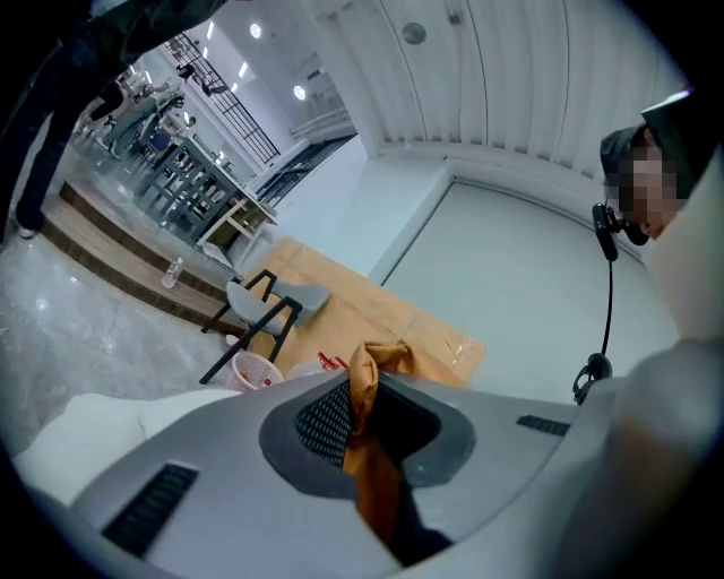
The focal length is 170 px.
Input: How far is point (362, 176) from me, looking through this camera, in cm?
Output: Depth: 190.9cm.
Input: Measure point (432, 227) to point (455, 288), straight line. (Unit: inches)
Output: Around 24.6in, point to point.
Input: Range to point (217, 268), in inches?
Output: Depth: 55.4in.
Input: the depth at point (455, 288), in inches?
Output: I'd say 44.2in.
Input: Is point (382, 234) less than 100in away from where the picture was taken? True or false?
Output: True.
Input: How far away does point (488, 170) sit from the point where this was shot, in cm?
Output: 126.3cm.
